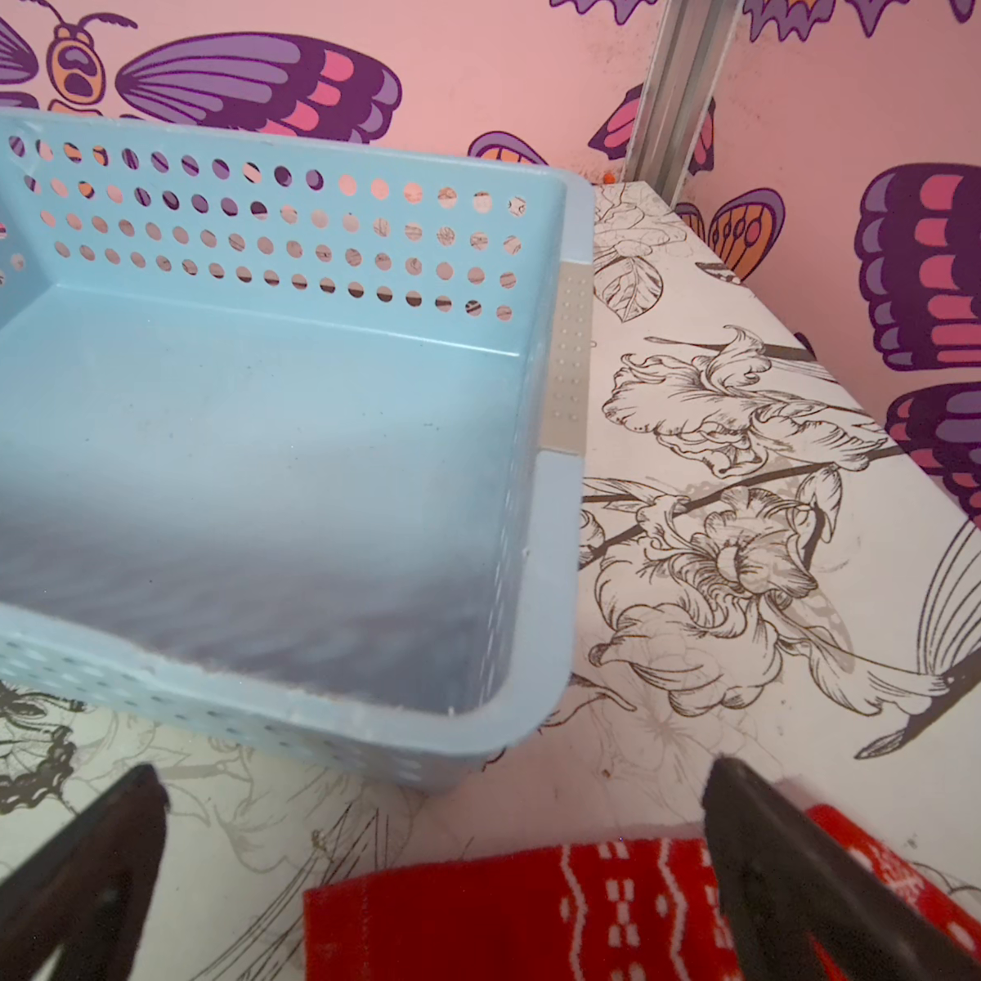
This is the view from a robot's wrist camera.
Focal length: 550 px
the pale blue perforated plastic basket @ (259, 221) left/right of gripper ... left
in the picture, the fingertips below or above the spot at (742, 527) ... below
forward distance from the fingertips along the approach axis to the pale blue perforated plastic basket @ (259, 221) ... 227 millimeters
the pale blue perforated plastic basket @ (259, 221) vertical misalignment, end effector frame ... up 74 millimeters
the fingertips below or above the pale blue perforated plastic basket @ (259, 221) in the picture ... below
